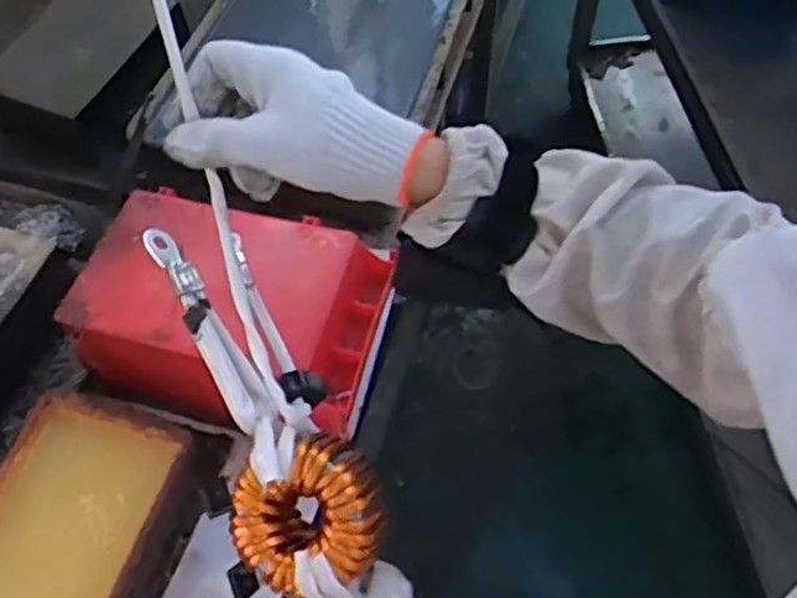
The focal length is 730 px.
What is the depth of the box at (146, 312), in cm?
58.0
